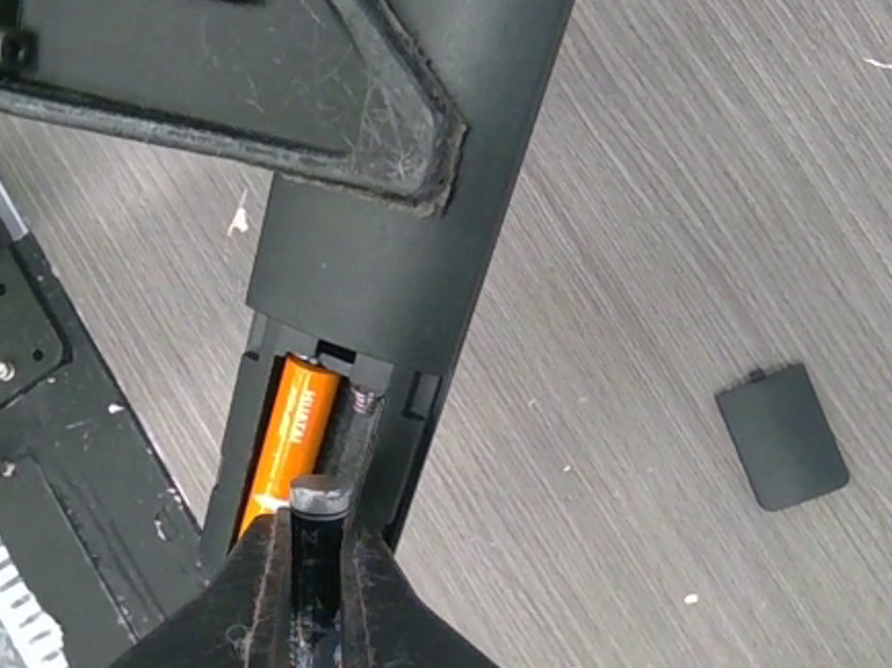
Input: What gripper opening do I need for the small black cover at (779, 430)? Measure in millimeters. Leave out the unit.
Output: 39
Input: What's the physical length of the small black cover at (779, 430)? Measure in millimeters. Leave out the unit.
Output: 58
